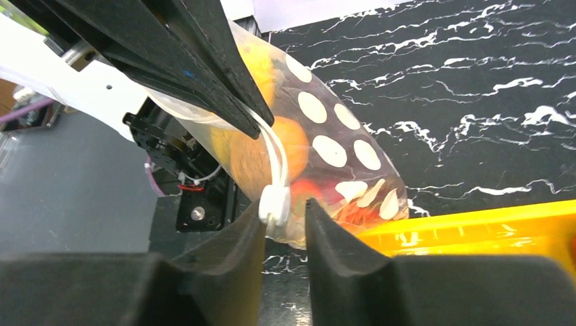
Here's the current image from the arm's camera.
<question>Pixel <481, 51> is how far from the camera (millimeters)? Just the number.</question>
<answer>405</answer>
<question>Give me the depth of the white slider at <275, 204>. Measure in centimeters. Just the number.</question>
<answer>12.2</answer>
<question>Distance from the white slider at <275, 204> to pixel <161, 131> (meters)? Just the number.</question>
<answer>0.231</answer>
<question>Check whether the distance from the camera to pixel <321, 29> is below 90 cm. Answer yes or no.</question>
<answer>yes</answer>
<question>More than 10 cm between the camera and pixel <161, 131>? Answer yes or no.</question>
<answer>yes</answer>
